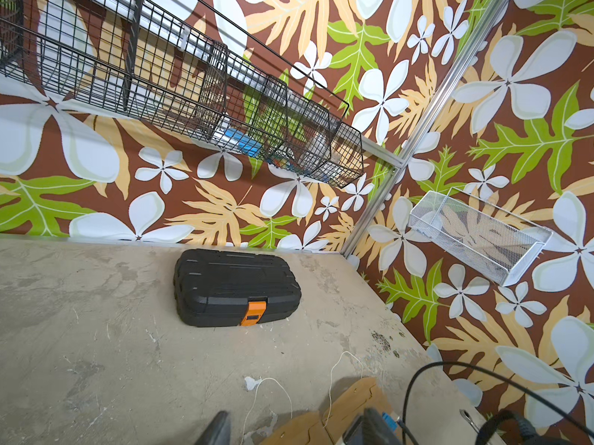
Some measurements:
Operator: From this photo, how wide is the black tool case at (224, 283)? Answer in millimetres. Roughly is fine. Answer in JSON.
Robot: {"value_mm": 137}
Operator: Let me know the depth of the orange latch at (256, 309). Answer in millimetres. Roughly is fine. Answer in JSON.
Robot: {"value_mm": 447}
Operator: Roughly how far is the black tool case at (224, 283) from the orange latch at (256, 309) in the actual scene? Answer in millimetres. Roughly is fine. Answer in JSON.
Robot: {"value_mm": 73}
